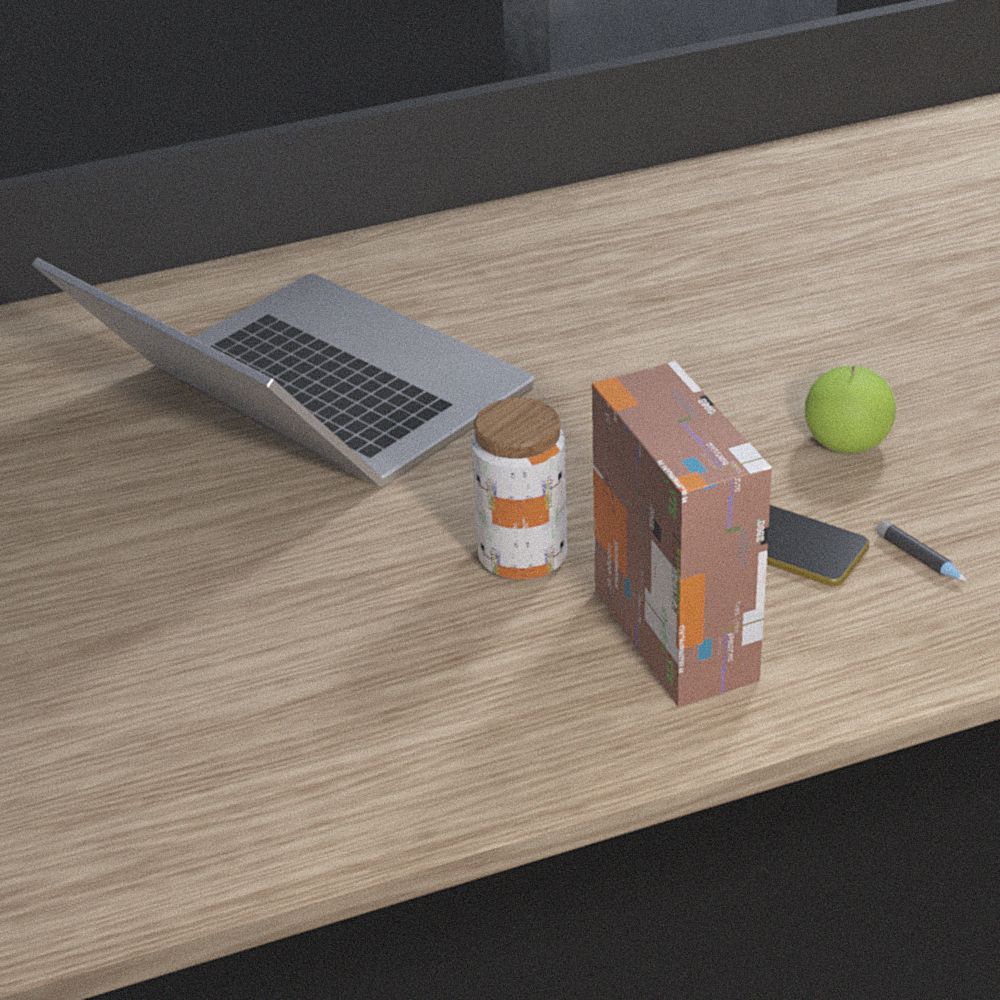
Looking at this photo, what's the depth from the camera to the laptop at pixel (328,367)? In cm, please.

188 cm

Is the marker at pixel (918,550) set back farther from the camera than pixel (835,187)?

no

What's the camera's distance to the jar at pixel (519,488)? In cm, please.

156 cm

